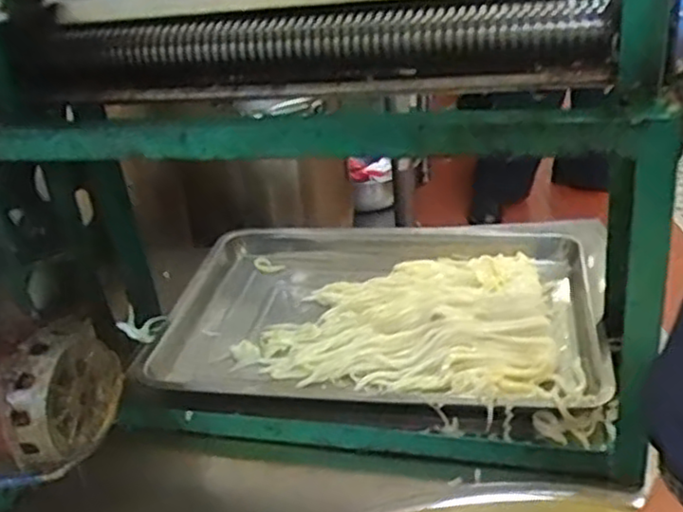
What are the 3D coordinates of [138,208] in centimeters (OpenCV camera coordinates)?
(-26.7, -6.3, 97.2)

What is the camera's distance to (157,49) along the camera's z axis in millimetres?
635

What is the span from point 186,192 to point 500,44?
1.845ft

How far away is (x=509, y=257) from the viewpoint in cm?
93.4

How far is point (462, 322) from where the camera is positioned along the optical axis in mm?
803

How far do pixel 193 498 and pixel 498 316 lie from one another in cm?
36.8

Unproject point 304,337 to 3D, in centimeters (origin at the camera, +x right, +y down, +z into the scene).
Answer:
(-4.4, 9.4, 86.0)

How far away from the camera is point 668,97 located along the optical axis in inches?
19.47

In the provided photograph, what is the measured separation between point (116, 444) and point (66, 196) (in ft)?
0.921

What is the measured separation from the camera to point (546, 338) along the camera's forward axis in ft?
2.562

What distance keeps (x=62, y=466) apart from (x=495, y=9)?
0.515 m

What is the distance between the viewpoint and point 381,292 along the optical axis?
906mm

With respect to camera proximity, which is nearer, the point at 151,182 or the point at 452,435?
the point at 452,435

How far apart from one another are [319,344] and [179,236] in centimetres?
33.5

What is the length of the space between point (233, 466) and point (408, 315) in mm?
256

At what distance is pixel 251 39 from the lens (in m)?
0.604

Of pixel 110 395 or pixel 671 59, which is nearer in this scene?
pixel 671 59

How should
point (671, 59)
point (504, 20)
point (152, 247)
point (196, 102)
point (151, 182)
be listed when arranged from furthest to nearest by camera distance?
point (152, 247), point (151, 182), point (196, 102), point (504, 20), point (671, 59)

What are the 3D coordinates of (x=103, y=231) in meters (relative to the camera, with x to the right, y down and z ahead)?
(-0.310, -0.032, 0.963)

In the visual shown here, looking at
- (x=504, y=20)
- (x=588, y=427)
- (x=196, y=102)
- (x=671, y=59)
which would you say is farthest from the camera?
(x=588, y=427)

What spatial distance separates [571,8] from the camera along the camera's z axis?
1.779 feet

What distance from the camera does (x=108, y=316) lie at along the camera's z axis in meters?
0.873

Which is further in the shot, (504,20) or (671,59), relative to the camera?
(504,20)
